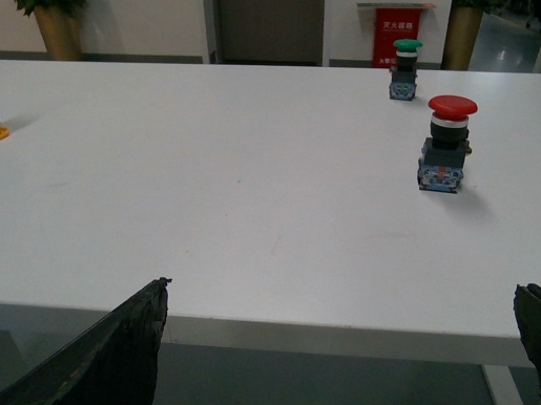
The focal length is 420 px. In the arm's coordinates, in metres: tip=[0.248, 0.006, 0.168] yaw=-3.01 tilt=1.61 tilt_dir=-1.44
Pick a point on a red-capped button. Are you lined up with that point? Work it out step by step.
Red-capped button: at (448, 144)
Spot straight below the gripper: below the picture
Error right in the picture ≈ 0.110 m
Error up in the picture ≈ 0.245 m
Picture right, in the arm's axes = (cos(yaw), sin(yaw)) = (cos(-3.01), sin(-3.01)) = (-0.991, -0.131)
Picture up, in the arm's axes = (-sin(yaw), cos(yaw)) = (0.131, -0.991)
Move = error right × picture right + error up × picture up = 0.110 × (-0.991, -0.131) + 0.245 × (0.131, -0.991) = (-0.077, -0.257) m
Target = tip + move = (0.248, 0.006) + (-0.077, -0.257) = (0.171, -0.251) m
Distance to move = √((-0.077)² + (-0.257)²) = 0.268 m
Lined up (within 0.02 m)? 0.268 ≥ 0.02, so no
